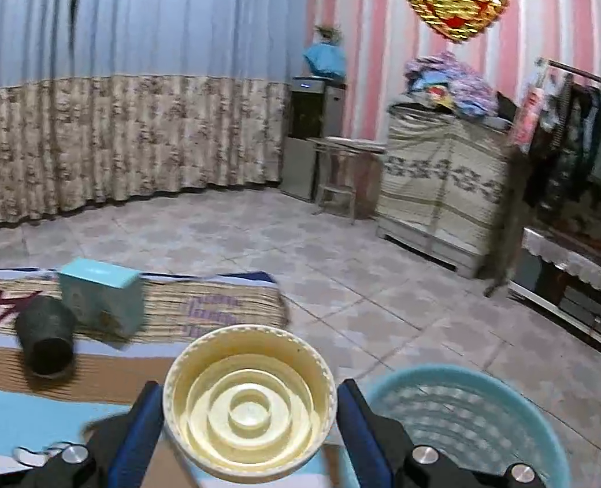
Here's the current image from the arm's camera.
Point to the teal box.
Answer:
[100, 294]
